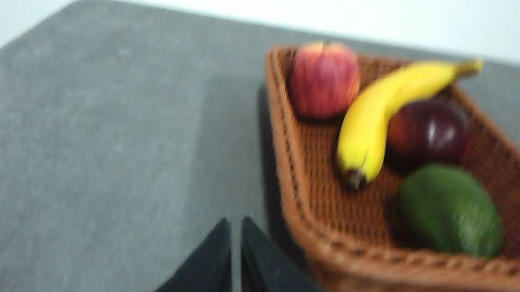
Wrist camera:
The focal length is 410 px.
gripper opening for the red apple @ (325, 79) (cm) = 6.7
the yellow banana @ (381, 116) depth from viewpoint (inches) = 14.2
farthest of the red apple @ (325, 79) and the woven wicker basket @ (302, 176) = red apple
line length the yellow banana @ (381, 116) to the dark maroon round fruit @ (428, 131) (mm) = 42
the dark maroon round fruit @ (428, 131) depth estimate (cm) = 33.2
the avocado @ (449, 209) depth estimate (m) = 0.253
